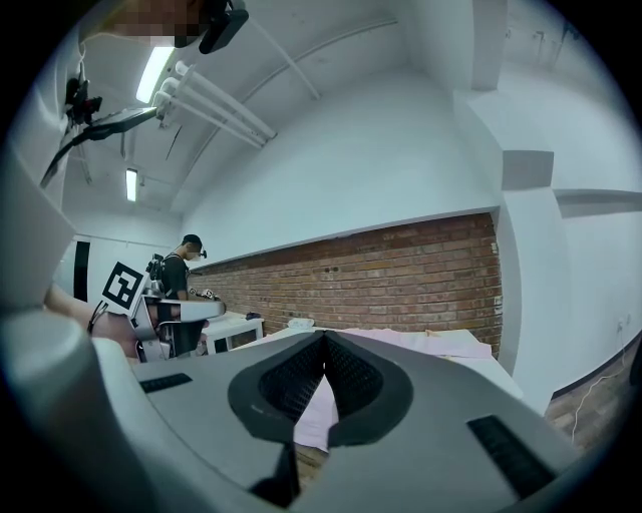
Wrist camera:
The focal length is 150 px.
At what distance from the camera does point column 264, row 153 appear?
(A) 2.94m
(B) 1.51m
(B)
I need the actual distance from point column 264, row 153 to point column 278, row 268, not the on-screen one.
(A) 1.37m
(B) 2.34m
(A)
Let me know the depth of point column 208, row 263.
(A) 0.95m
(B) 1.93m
(B)
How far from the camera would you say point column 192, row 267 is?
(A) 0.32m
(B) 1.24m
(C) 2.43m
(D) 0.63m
(C)
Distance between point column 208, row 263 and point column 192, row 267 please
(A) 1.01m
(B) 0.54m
(A)
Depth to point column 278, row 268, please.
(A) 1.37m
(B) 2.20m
(A)
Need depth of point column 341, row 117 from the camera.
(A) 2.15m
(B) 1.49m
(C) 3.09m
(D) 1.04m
(D)
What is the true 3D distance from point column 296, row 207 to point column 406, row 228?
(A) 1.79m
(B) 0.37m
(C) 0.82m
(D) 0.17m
(C)
